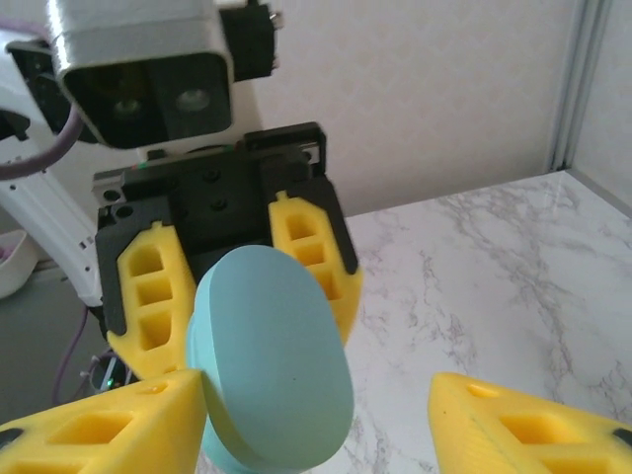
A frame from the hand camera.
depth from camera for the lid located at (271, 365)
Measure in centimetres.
9 centimetres
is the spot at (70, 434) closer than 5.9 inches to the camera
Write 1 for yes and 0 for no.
1
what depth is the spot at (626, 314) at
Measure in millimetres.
481 millimetres
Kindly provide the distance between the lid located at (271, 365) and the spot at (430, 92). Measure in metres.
0.71 metres
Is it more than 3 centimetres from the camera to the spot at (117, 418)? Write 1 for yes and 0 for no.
1
